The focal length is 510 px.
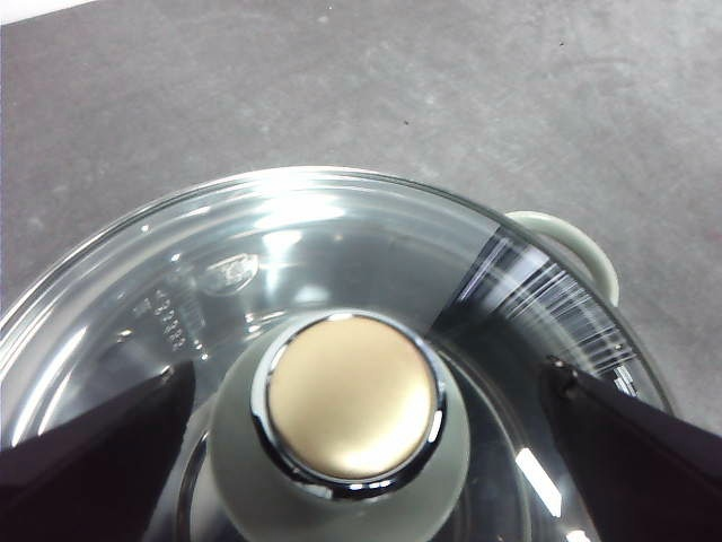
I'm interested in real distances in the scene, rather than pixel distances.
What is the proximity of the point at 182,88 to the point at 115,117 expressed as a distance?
63 mm

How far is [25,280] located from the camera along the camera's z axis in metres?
0.340

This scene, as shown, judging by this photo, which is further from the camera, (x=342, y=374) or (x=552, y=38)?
(x=552, y=38)

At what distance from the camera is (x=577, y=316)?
0.726ft

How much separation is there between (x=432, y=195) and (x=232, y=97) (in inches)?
11.46

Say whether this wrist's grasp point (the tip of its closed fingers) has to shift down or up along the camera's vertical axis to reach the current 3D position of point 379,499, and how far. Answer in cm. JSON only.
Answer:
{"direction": "down", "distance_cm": 3.0}

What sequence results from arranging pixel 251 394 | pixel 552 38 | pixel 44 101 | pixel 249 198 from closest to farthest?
1. pixel 251 394
2. pixel 249 198
3. pixel 44 101
4. pixel 552 38

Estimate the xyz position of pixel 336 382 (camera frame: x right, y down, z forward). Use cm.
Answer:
(-0.8, 2.8, 12.8)

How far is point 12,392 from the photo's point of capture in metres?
0.166

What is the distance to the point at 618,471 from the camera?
0.099m

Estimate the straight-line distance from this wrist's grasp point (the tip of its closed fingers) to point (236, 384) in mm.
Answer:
38

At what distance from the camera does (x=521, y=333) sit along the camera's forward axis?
0.766ft

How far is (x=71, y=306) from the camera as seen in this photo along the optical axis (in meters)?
0.184

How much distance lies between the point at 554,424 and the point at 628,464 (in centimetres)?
2.8

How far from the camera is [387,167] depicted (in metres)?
0.429

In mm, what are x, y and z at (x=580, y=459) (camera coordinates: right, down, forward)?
(47, 41, 113)

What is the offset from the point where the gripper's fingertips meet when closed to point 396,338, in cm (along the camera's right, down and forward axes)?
(0.7, -0.9, 0.3)

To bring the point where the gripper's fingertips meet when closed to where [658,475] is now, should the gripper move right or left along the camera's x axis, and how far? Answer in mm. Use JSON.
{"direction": "right", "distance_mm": 50}

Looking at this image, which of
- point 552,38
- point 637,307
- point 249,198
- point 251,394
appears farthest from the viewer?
point 552,38

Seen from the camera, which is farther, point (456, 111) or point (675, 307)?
point (456, 111)

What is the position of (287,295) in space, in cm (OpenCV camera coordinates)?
(-3.8, 1.1, 24.0)

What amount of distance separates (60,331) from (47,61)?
38.7 centimetres

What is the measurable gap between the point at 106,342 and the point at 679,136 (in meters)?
0.518

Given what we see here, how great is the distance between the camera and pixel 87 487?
88 millimetres

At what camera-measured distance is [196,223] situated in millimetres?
211

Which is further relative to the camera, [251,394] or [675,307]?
[675,307]

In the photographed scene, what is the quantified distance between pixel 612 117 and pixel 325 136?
0.278 metres
